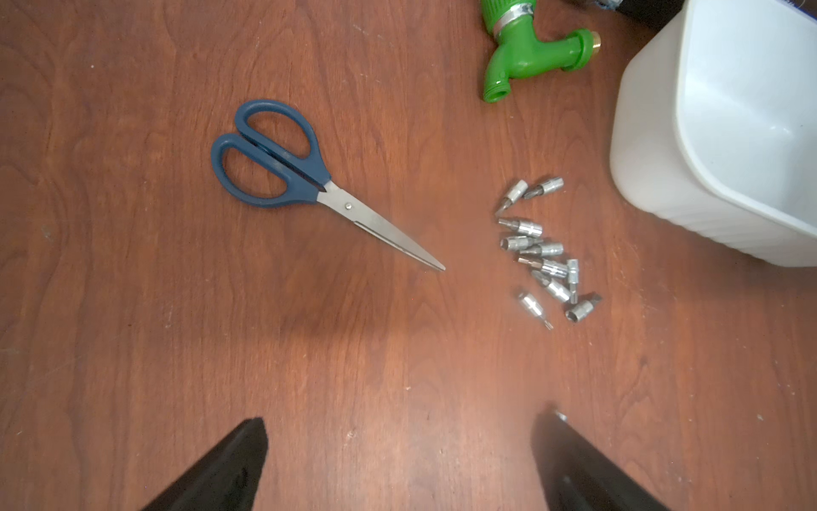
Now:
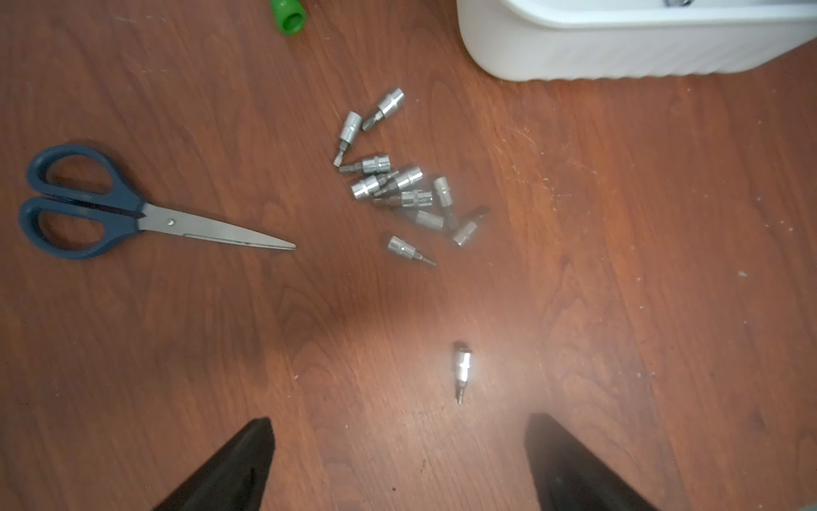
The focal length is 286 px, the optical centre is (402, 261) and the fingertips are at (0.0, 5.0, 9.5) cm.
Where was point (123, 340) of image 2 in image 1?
[257, 295]
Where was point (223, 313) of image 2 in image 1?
[361, 304]
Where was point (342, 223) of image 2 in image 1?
[485, 265]
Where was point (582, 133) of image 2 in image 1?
[671, 266]
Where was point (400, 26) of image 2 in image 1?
[565, 132]
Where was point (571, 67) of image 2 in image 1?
[682, 217]
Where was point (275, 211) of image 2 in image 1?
[433, 232]
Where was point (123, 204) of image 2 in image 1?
[312, 174]
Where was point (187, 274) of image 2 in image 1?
[340, 257]
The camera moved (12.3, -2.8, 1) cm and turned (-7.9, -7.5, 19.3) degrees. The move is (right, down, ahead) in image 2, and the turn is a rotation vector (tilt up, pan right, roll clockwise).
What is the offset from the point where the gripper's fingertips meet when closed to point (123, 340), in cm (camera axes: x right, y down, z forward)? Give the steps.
In image 1: (257, 295)
Lens distortion: small
Corrected for the turn = (257, 295) rotated by (7.9, 7.5, -19.3) degrees = (314, 292)
Disparity in x = 314 - 123 = 191 px
Pixels from centre = 314 - 402 = -88 px
Depth = (focal length * move right - pixels from centre * move ahead) / disparity = (286 * 12.3 - (-88) * 1) / 191 = (3517.8 - (-88)) / 191 = 3605.8 / 191 = 18.9 cm
Right of the camera: about -18.5 cm
Down from the camera: about 4.8 cm
From the fingertips = (right, down, depth) - fingertips = (-18.5, 4.8, 18.9) - (0.0, 5.0, 9.5) = (-18.5, -0.2, 9.4) cm
Would closing now pinch that exact spot? no
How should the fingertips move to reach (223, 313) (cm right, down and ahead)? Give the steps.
In image 1: (361, 304)
Lens distortion: small
Corrected for the turn = (361, 304) rotated by (7.9, 7.5, -19.3) degrees = (408, 269)
Disparity in x = 408 - 223 = 185 px
Pixels from centre = 408 - 402 = 6 px
Depth = (focal length * move right - pixels from centre * move ahead) / disparity = (286 * 12.3 - 6 * 1) / 185 = (3517.8 - 6) / 185 = 3511.8 / 185 = 19.0 cm
Right of the camera: about -11.9 cm
Down from the camera: about 3.2 cm
From the fingertips = (right, down, depth) - fingertips = (-11.9, 3.2, 19.0) - (0.0, 5.0, 9.5) = (-11.9, -1.8, 9.5) cm
Would closing now pinch that exact spot? no
